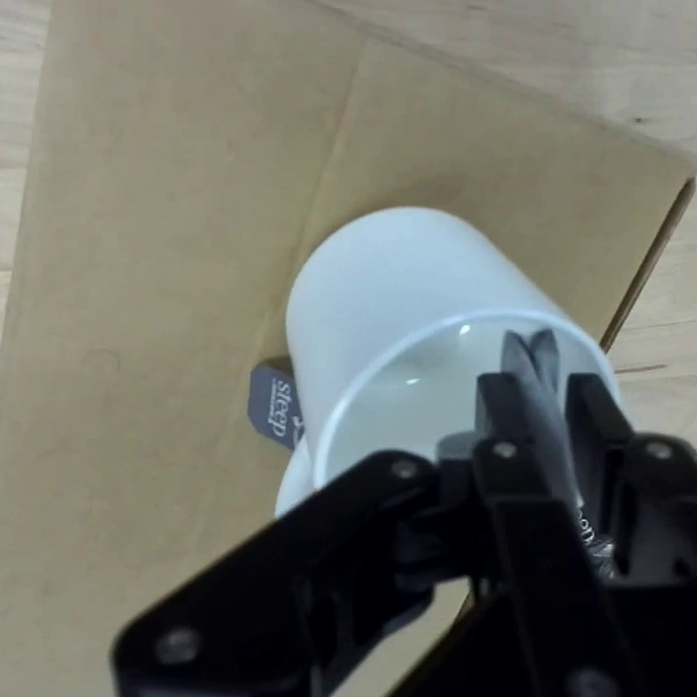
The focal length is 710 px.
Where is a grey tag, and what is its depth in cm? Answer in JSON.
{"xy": [272, 405], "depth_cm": 24.9}
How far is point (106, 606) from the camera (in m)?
0.281
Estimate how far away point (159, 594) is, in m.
0.285
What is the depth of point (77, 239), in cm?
21.3
